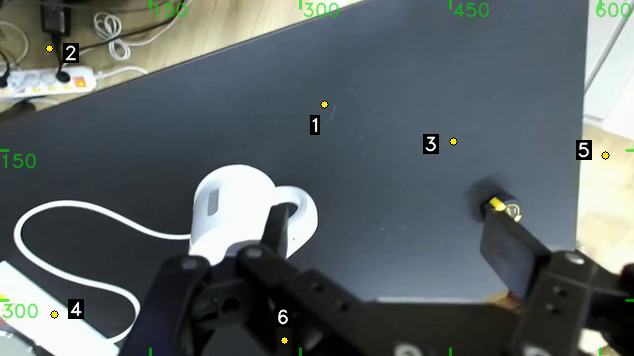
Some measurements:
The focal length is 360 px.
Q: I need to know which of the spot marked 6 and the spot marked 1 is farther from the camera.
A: Looks like the spot marked 1.
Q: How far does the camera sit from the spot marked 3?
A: 66.3 cm, roughly.
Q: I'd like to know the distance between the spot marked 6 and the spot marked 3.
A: Roughly 63.0 cm.
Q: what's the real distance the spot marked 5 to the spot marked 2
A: Just about 233.7 cm.
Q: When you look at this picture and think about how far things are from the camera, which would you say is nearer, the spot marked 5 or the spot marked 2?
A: The spot marked 2 is in front.
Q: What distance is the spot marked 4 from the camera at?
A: The camera is 60.8 cm from the spot marked 4.
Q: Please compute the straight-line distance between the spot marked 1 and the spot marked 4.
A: Estimated: 56.8 cm.
